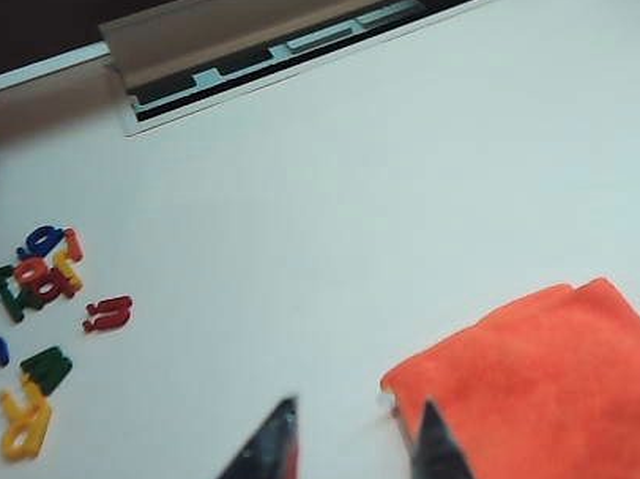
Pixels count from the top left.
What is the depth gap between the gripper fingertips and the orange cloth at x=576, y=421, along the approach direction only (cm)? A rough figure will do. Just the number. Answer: 18
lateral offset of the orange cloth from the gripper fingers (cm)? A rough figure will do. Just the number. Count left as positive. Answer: -8
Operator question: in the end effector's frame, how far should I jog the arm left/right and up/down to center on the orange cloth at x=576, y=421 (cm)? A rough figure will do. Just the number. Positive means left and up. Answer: (-8, -21)
